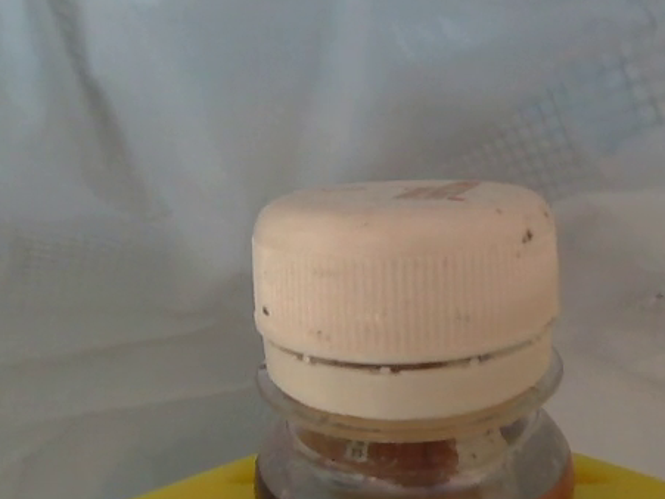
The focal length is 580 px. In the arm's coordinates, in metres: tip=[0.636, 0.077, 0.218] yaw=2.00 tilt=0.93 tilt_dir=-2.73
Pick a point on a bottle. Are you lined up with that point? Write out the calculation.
Bottle: at (409, 347)
Where the gripper would land if lowered straight down: (421, 473)
Error right in the picture ≈ -0.002 m
Error up in the picture ≈ 0.007 m
Picture right, in the arm's axes = (cos(yaw), sin(yaw)) = (cos(2.00), sin(2.00)) = (-0.416, 0.909)
Picture up, in the arm's axes = (-sin(yaw), cos(yaw)) = (-0.909, -0.416)
Move = error right * picture right + error up * picture up = -0.002 * (-0.416, 0.909) + 0.007 * (-0.909, -0.416) = (-0.006, -0.005) m
Goal = tip + move = (0.636, 0.077) + (-0.006, -0.005) = (0.630, 0.072) m
Distance to move = sqrt((-0.006)^2 + (-0.005)^2) = 0.008 m
Lined up (within 0.02 m)? 0.008 < 0.02, so yes
